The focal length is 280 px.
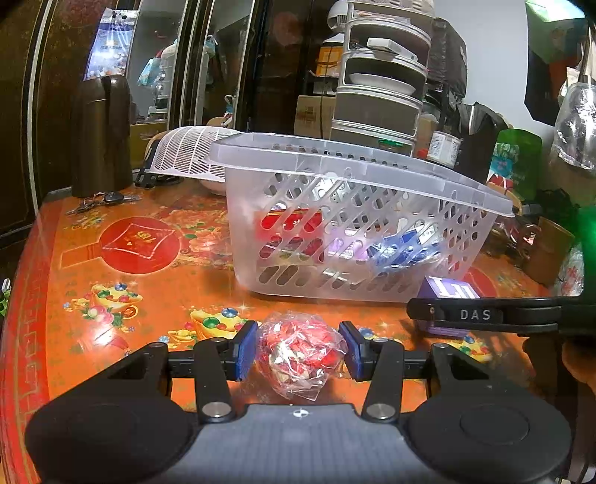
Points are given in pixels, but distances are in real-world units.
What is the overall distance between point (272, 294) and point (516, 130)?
46.51 inches

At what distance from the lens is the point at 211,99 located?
205.3cm

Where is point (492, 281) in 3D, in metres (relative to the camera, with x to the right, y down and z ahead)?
(0.296, 0.028, 0.346)

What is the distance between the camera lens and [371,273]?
0.24m

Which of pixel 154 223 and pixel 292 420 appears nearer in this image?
pixel 292 420

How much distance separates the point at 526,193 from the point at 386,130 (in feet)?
2.38

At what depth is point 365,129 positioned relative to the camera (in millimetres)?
606

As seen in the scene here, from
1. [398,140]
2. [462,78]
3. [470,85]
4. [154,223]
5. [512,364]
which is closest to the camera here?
[512,364]

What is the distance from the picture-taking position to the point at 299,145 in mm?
335

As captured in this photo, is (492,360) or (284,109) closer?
(492,360)

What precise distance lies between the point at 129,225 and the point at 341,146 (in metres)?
0.32

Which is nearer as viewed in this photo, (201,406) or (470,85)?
(201,406)

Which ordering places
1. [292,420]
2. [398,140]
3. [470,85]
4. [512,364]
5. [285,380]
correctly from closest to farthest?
[292,420] → [285,380] → [512,364] → [398,140] → [470,85]

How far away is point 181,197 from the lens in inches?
18.55

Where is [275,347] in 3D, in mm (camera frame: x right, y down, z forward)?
(-11, 40, 126)

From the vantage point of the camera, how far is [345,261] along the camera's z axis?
0.768ft

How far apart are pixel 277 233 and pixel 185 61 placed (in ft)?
3.65

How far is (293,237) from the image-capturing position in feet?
0.72

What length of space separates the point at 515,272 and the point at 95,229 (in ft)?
2.29

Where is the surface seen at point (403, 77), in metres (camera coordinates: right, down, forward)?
(0.261, -0.460, 0.535)

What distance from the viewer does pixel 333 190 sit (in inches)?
7.52

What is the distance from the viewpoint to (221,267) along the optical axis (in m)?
0.29

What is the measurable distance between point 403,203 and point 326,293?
0.351 ft
